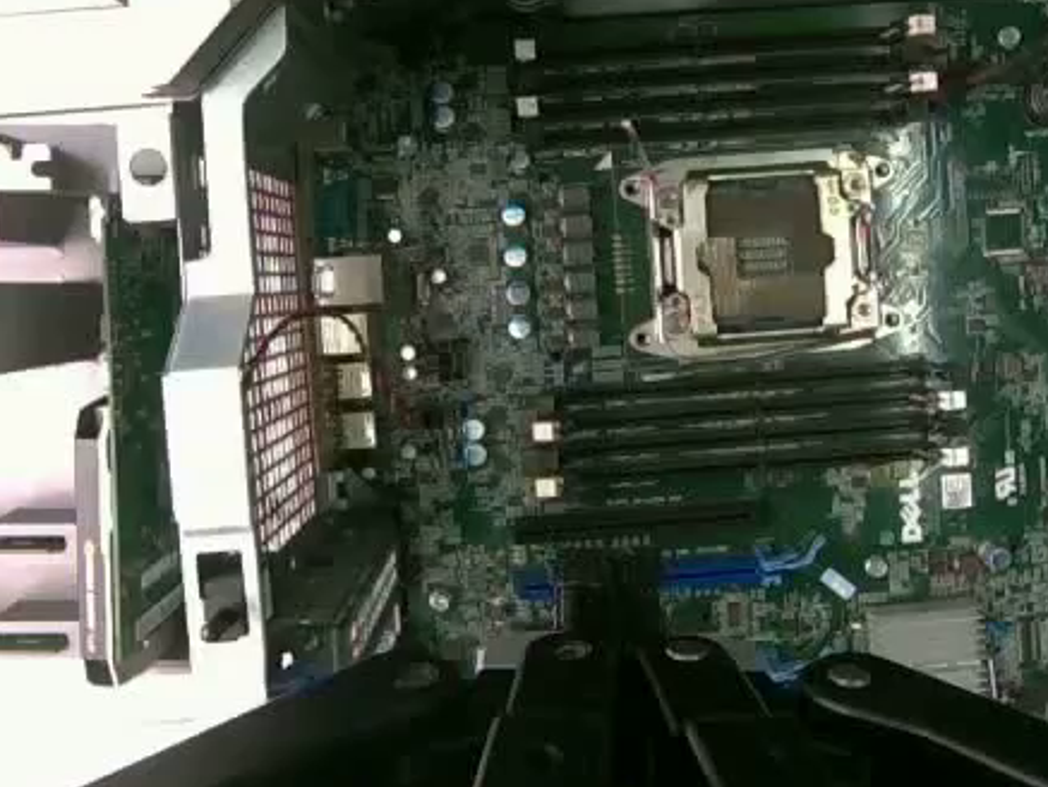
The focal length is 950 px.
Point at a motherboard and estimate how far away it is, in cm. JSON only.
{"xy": [751, 325], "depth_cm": 35.2}
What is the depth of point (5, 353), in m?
0.300
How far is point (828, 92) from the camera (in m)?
0.351
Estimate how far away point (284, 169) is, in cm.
30.8
